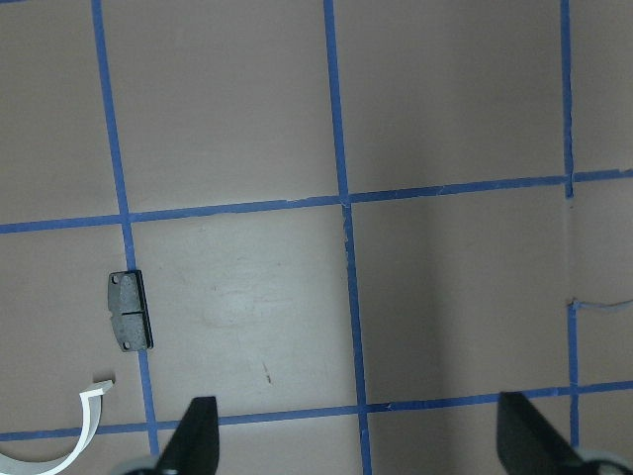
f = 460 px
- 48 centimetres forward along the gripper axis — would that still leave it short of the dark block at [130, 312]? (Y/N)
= N
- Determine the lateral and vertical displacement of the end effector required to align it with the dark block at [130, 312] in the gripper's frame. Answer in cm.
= left 22.0; down 5.8
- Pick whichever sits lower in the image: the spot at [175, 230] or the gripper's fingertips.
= the gripper's fingertips
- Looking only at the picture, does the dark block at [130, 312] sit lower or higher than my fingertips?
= higher
